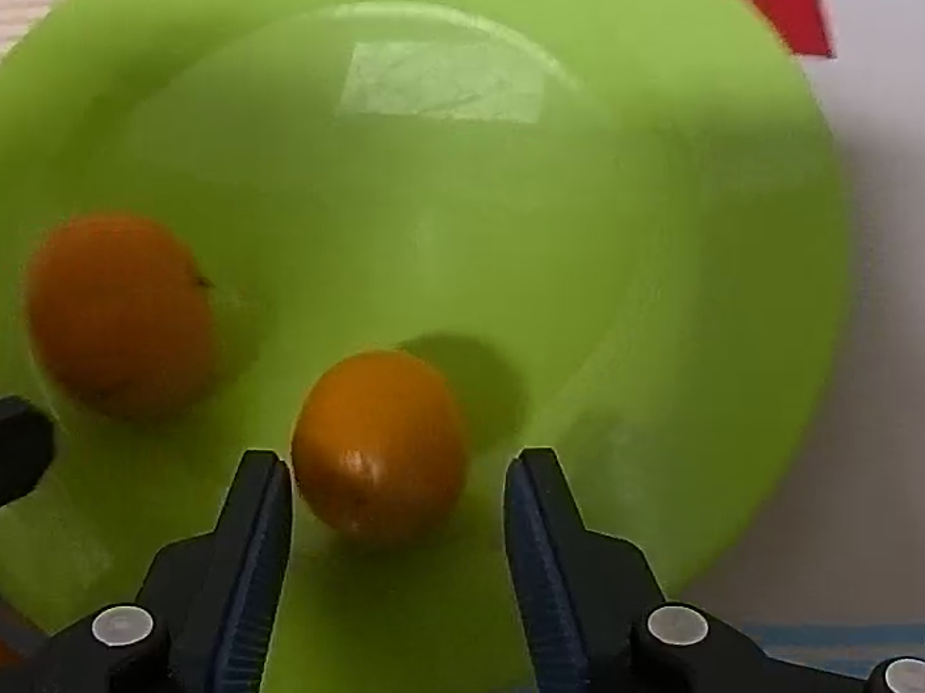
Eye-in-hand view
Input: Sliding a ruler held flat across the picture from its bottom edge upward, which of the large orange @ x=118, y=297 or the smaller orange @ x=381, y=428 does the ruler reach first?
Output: The smaller orange.
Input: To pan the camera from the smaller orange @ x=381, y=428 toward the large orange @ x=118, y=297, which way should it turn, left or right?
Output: Left.
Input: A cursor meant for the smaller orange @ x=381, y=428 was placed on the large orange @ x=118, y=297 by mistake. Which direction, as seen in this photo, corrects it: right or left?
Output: Right.
